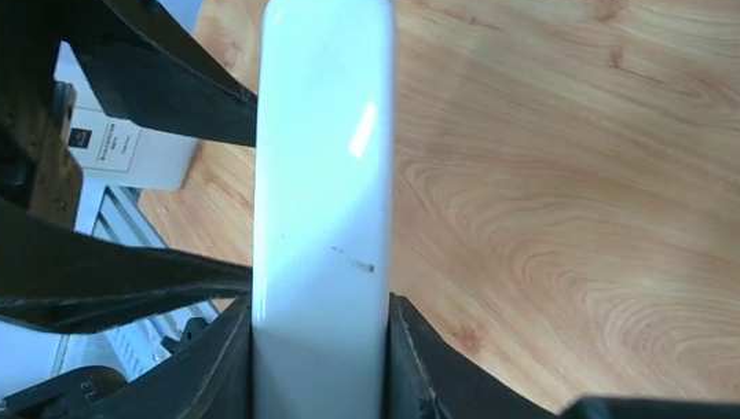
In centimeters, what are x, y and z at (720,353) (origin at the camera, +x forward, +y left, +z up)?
(22.3, -12.7, -5.3)

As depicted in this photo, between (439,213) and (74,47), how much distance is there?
0.630 ft

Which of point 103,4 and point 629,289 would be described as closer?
point 103,4

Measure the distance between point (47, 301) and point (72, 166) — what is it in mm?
77

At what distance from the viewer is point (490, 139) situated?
0.294 meters

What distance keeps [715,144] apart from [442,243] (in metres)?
0.126

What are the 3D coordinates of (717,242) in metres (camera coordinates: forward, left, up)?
(0.227, -0.127, -0.013)

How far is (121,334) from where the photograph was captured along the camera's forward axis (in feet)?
1.735

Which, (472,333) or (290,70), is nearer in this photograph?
(290,70)

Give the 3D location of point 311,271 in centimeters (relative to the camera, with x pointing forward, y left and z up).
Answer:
(11.4, 1.2, -1.2)

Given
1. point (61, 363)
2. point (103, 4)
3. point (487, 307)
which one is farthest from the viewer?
point (61, 363)

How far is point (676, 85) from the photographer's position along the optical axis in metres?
0.241

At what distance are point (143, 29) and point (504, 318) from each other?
19.9 cm

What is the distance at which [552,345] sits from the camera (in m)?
0.264

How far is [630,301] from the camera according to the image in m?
0.245

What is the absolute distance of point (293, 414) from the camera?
114 millimetres

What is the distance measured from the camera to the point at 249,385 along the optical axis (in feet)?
0.400

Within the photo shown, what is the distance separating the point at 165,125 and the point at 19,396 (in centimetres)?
19.2

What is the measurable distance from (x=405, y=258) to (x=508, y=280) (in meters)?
0.062

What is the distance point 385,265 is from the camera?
0.117 metres

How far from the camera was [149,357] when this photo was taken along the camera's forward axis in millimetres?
493

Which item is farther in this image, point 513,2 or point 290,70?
point 513,2

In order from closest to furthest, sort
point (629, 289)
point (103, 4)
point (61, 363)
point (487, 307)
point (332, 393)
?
point (332, 393)
point (103, 4)
point (629, 289)
point (487, 307)
point (61, 363)
